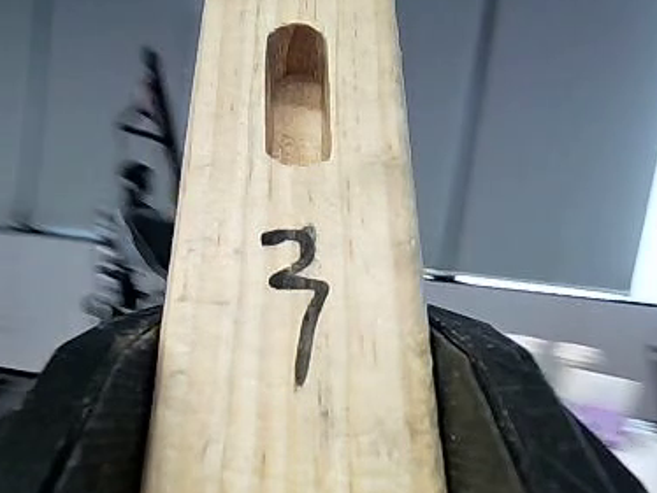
What is the distance between the spot at pixel 252,72 and the loose slotted leg at pixel 299,253, measured point to point (millimetres)?
Answer: I'd say 36 mm.
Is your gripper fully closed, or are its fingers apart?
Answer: Apart, with wood between them
Compute the depth of the loose slotted leg at pixel 299,253 in camera coordinates. (Unit: millimetres)
Answer: I'd estimate 79 mm.
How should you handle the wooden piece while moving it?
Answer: Keep a firm, even grip on both of its sides and move it steadily so that it doesn't twist or slip.
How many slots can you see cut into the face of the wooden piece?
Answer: Just one
